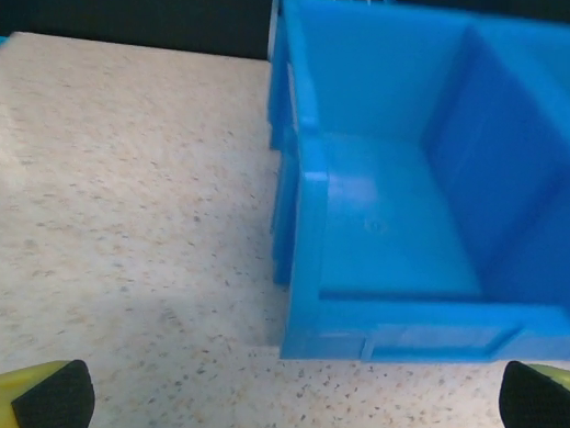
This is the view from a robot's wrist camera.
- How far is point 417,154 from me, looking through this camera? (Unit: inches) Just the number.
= 14.8
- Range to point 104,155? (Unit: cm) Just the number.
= 33.4
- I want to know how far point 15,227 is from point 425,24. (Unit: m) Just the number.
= 0.317
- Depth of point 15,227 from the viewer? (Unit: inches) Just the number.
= 10.8
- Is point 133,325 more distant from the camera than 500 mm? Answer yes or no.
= no
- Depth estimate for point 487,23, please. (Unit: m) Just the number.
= 0.317
